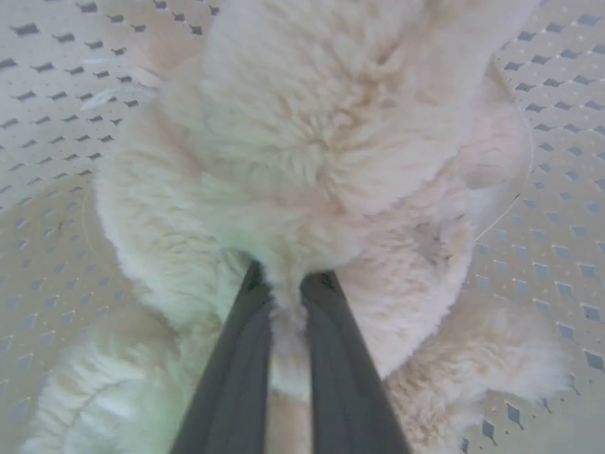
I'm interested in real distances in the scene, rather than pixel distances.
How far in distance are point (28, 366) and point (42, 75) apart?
0.421 ft

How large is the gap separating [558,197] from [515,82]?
6.3 centimetres

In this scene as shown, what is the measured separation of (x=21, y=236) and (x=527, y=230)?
263mm

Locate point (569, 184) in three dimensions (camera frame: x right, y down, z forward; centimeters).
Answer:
(13.4, -2.1, 17.4)

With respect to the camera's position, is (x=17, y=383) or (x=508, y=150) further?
(x=508, y=150)

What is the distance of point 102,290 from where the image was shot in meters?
0.20

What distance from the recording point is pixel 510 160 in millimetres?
193

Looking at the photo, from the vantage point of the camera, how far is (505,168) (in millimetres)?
194

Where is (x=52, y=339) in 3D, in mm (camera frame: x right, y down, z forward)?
(-124, 56, 170)

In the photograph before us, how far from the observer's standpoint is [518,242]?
192mm

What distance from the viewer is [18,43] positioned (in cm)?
9.9

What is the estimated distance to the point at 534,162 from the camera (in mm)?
190

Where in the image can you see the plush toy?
(330, 126)

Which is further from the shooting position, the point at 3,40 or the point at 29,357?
the point at 29,357

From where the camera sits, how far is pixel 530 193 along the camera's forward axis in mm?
193

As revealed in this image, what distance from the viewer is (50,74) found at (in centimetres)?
12.0

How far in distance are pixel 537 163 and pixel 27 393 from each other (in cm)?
27.6
